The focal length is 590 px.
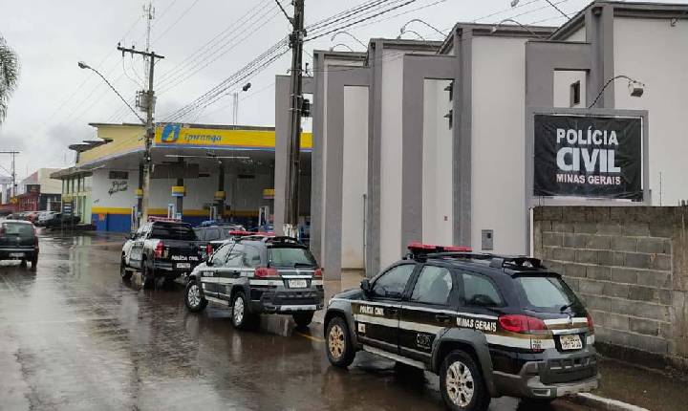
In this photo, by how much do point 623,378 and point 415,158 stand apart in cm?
973

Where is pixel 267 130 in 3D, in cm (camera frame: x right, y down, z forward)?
(-477, -466, 3672)

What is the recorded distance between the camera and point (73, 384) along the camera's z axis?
6887 millimetres

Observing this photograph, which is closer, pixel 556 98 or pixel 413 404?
pixel 413 404

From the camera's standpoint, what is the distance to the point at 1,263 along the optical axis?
22.8 meters

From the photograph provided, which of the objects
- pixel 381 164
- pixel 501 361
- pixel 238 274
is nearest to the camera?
pixel 501 361

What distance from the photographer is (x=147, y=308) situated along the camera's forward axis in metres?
13.2

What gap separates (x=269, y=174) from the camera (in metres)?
50.2

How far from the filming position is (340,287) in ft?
55.7

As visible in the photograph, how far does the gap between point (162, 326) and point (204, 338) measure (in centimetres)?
142

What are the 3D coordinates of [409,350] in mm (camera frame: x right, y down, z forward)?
(765, 1692, 6914)

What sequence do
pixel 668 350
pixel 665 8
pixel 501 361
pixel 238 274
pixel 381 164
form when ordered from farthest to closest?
pixel 381 164 > pixel 665 8 > pixel 238 274 > pixel 668 350 > pixel 501 361

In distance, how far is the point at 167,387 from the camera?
271 inches

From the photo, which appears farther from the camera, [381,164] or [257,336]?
[381,164]

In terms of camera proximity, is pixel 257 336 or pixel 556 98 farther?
pixel 556 98

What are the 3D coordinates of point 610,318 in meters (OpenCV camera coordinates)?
(3.95, 1.68, 8.78)

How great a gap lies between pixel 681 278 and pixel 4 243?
833 inches

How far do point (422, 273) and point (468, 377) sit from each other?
1.41m

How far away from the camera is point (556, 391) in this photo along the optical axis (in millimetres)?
5711

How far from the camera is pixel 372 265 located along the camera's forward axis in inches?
690

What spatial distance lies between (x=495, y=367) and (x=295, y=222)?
893 centimetres

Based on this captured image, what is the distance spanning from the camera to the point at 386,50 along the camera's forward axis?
64.1 feet

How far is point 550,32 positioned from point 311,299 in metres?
12.5
